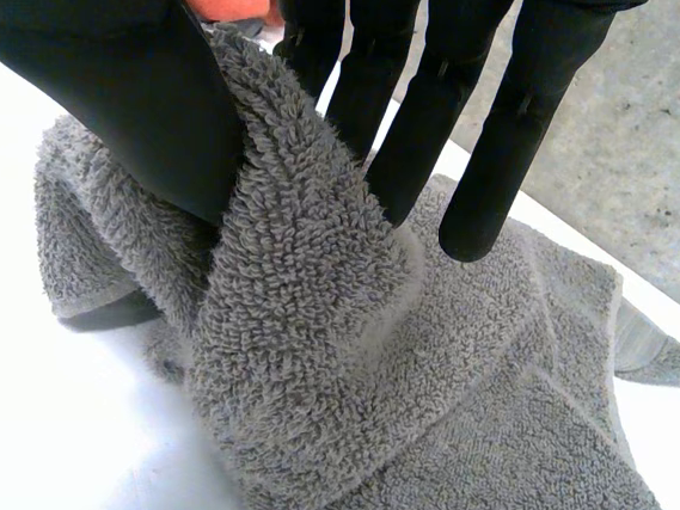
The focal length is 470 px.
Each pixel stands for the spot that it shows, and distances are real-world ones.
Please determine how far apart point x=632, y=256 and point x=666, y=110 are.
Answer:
About 17.3 centimetres apart.
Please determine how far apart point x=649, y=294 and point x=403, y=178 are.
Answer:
About 53.6 centimetres apart.
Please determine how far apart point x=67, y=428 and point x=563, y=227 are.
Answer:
About 58.8 centimetres apart.
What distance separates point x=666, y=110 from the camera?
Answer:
Close to 54.0 centimetres.
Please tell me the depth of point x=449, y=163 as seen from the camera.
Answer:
59.3 centimetres or so.
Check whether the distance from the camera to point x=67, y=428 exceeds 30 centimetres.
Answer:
no
